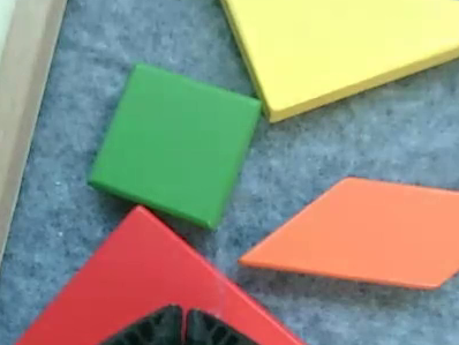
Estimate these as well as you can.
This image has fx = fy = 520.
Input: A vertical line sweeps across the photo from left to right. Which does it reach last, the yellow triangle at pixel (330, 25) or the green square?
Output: the yellow triangle
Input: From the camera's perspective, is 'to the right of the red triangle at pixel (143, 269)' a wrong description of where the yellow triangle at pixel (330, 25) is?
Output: no
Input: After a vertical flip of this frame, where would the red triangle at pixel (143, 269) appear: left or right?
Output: left
